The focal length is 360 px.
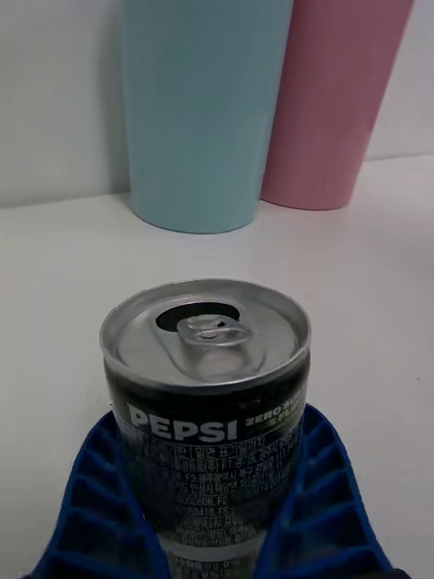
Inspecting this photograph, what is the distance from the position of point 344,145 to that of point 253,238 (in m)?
0.16

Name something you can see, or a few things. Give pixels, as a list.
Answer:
- can (206, 397)

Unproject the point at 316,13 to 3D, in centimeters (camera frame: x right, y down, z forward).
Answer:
(9.7, -26.8, 33.9)

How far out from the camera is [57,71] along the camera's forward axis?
1.179 feet

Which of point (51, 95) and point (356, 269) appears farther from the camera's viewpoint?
point (51, 95)

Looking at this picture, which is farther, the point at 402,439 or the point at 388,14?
the point at 388,14

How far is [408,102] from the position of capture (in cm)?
65.9

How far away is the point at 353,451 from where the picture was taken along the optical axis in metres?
0.17

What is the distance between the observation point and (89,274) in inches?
11.71

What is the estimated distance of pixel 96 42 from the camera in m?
0.36

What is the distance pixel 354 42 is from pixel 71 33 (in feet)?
0.92

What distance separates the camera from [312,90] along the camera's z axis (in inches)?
14.73

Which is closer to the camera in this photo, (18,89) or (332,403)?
(332,403)

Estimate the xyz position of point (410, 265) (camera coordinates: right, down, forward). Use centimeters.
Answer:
(19.1, -2.5, 34.6)

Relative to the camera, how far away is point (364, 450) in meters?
0.18

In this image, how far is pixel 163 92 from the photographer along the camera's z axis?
300 millimetres

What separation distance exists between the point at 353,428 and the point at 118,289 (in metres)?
0.19

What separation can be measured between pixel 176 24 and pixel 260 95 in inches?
3.50
